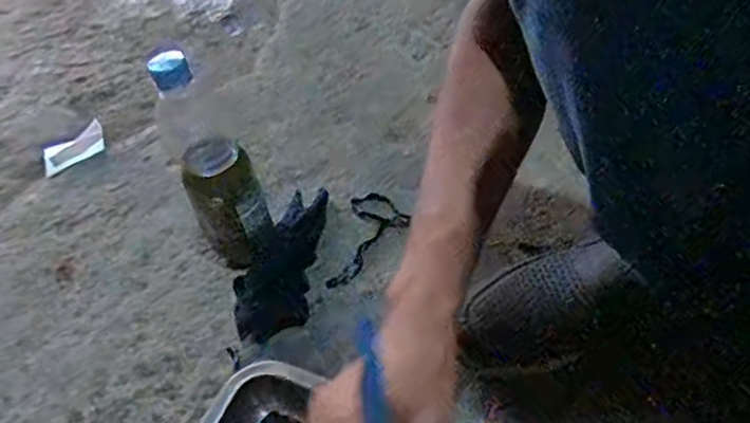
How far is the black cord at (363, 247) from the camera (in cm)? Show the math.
Edge pixels: (326, 287), (404, 212)
Physical size ~ 11.7 cm
Size in pixels = sqrt((404 - 326)**2 + (287 - 212)**2) = 108 px
Focal length ~ 650 px
Distance from the camera = focal length * physical size / size in pixels = 650 * 11.7 / 108 = 70.4 cm
